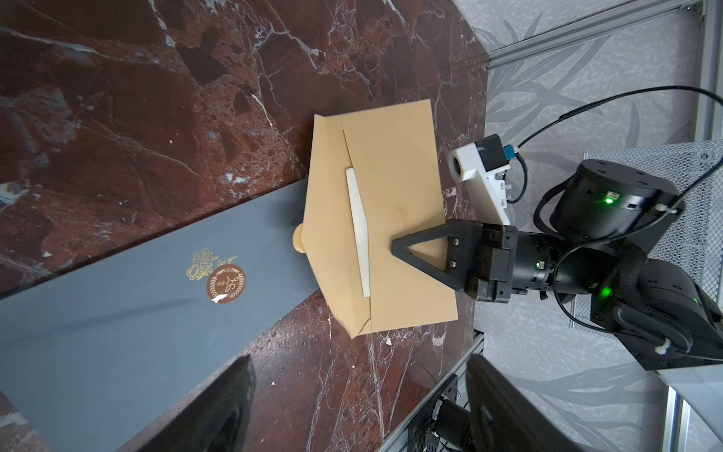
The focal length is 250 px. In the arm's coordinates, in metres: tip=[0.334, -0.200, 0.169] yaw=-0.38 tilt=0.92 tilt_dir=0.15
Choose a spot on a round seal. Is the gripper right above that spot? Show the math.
Round seal: at (224, 286)
Where the gripper would land: (211, 287)
Error right in the image: about 0.010 m
Error up in the image: about 0.000 m
Image right, in the arm's axes = (cos(yaw), sin(yaw)) = (cos(-0.38), sin(-0.38)) = (0.929, -0.371)
Image up, in the arm's axes = (-sin(yaw), cos(yaw)) = (0.371, 0.929)
Move = error right * image right + error up * image up = 0.010 * (0.929, -0.371) + 0.000 * (0.371, 0.929) = (0.009, -0.004) m
New position = tip + move = (0.334, -0.200) + (0.009, -0.004) = (0.343, -0.204) m
Length of the move = sqrt(0.009^2 + (-0.004)^2) = 0.010 m
Lined up (within 0.02 m)? 0.010 < 0.02, so yes
